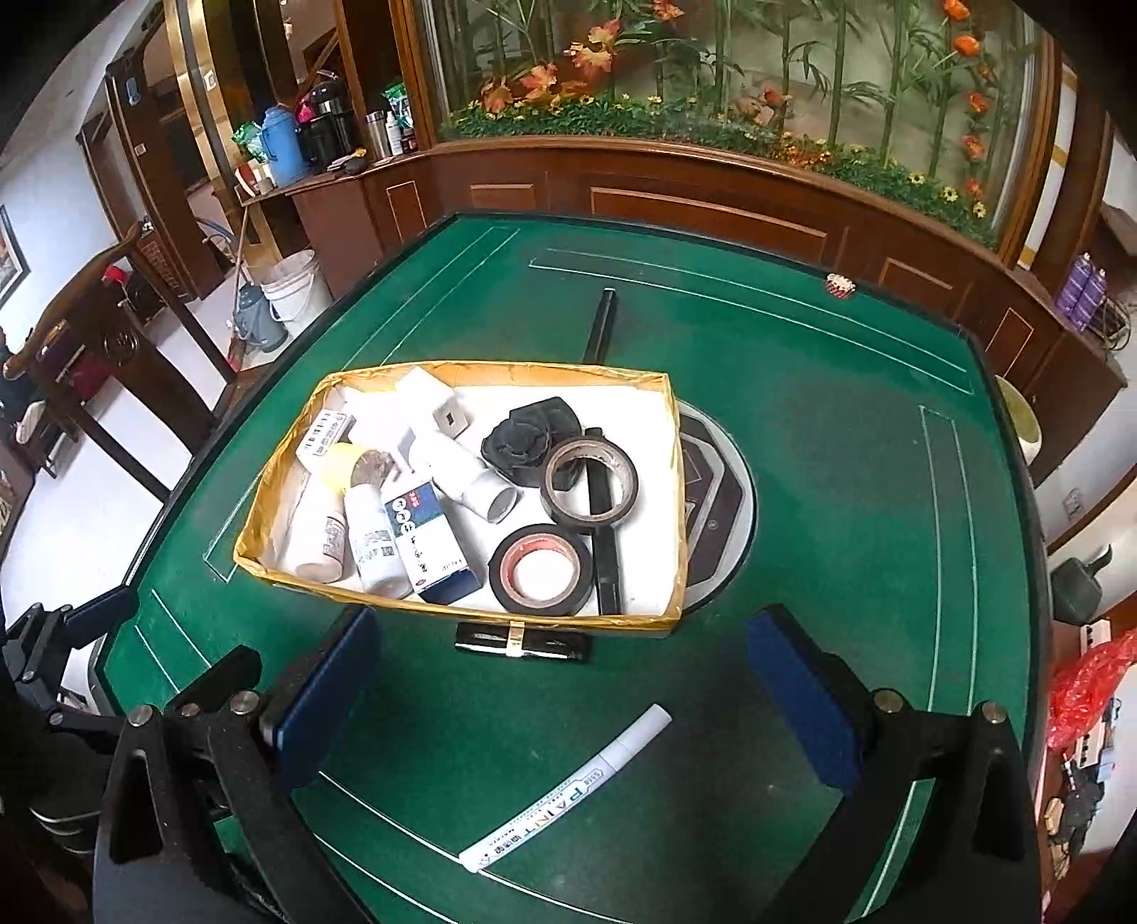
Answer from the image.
- estimated width of the grey tape roll at [582, 447]: 0.061 m
- closer to camera (the white paint marker vs the grey tape roll at [582, 447]): the white paint marker
